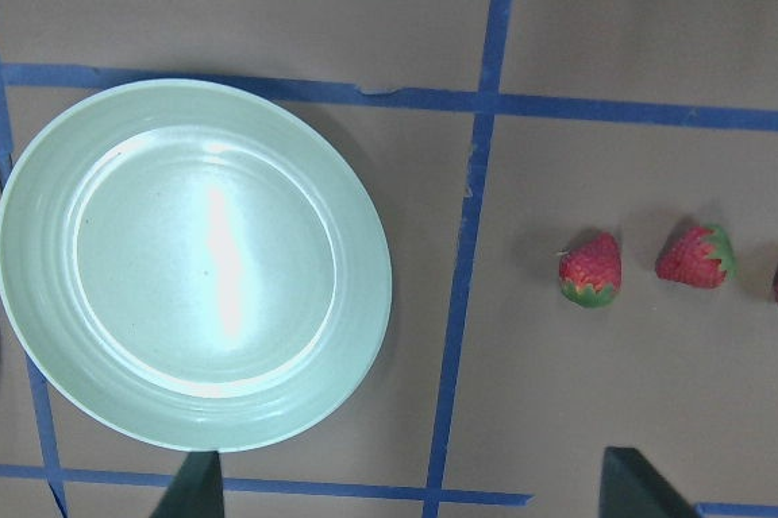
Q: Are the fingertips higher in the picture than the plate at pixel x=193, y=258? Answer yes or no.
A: No.
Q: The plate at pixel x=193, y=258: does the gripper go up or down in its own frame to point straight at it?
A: Up.
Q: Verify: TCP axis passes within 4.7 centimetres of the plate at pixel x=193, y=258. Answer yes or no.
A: No.
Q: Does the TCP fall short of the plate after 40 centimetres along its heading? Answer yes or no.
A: No.
